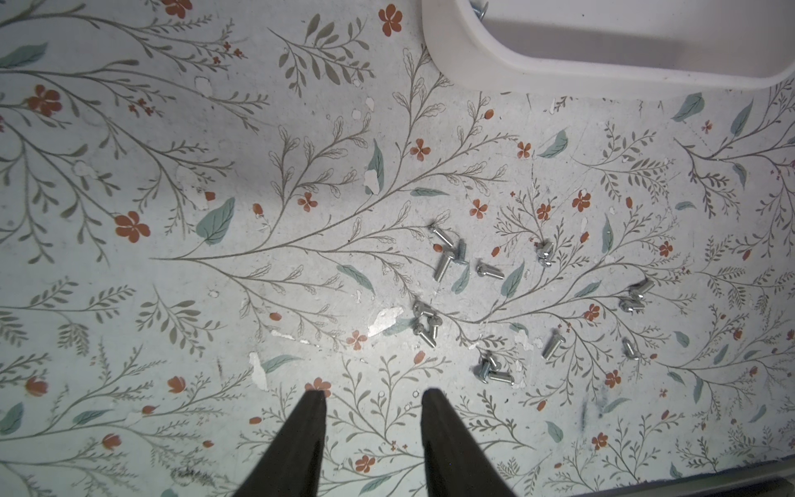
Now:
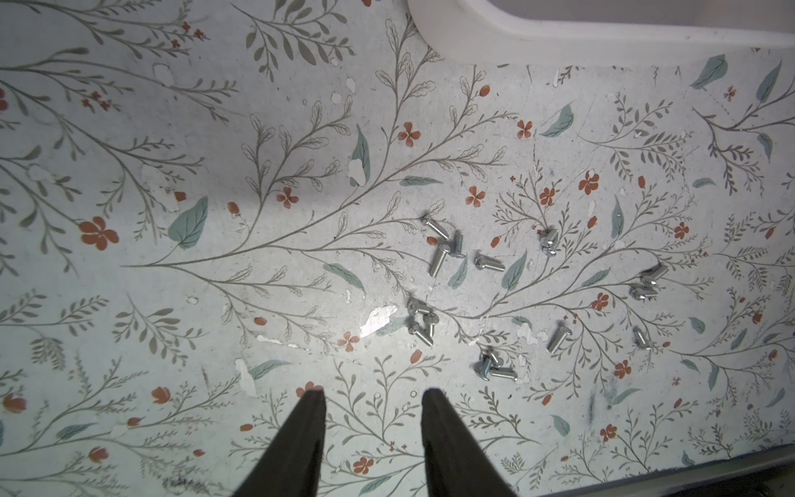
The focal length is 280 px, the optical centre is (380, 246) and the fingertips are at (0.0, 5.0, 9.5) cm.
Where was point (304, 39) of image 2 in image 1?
[331, 62]
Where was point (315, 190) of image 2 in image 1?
[333, 196]
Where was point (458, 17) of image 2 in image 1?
[469, 51]
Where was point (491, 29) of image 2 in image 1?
[498, 63]
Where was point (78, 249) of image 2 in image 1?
[111, 241]
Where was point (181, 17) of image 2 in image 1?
[224, 38]
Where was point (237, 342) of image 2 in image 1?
[252, 336]
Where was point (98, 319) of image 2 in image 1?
[124, 308]
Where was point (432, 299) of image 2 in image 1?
[436, 302]
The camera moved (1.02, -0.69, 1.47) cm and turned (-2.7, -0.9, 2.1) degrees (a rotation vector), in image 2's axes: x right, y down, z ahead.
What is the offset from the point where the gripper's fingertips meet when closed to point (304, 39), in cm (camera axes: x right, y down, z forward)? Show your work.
Same point in image 1: (331, 62)
Lens distortion: small
With the camera's turn undone = (331, 62) rotated by (2.7, 0.9, -2.1) degrees = (327, 45)
Shift in x = 327 - 304 = 23 px
Pixels from centre = 327 - 380 = -53 px
Depth = (focal length * move right - pixels from centre * move ahead) / shift = (280 * 1.02 - (-53) * 1.47) / 23 = (285.6 - (-77.91)) / 23 = 363.51 / 23 = 15.8 cm
Right of the camera ~ -4.2 cm
Down from the camera ~ -11.0 cm
From the fingertips = (right, down, depth) - fingertips = (-4.2, -11.0, 15.8) - (0.0, 5.0, 9.5) = (-4.2, -16.0, 6.3) cm
If I closed now, would that point be between the fingertips? no
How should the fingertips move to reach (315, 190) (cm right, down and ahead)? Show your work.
Same point in image 1: (333, 196)
Lens distortion: small
With the camera's turn undone = (333, 196) rotated by (2.7, 0.9, -2.1) degrees = (335, 184)
Shift in x = 335 - 315 = 20 px
Pixels from centre = 335 - 380 = -45 px
Depth = (focal length * move right - pixels from centre * move ahead) / shift = (280 * 1.02 - (-45) * 1.47) / 20 = (285.6 - (-66.15)) / 20 = 351.75 / 20 = 17.6 cm
Right of the camera ~ -4.1 cm
Down from the camera ~ -3.3 cm
From the fingertips = (right, down, depth) - fingertips = (-4.1, -3.3, 17.6) - (0.0, 5.0, 9.5) = (-4.1, -8.3, 8.1) cm
If I closed now, would that point be between the fingertips? no
